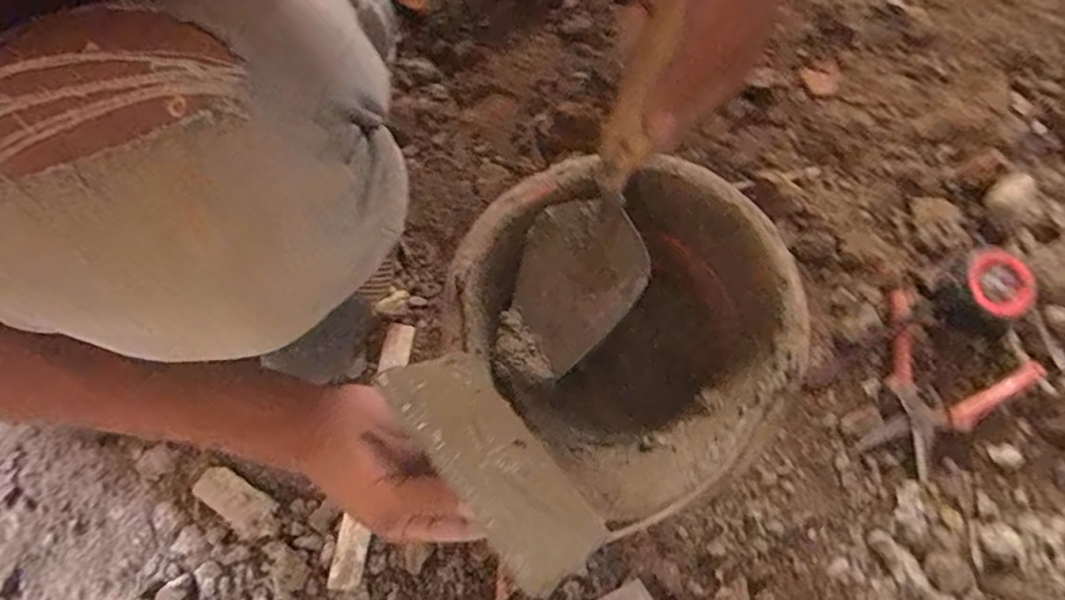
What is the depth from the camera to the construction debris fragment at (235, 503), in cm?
55.1
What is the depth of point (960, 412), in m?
0.562
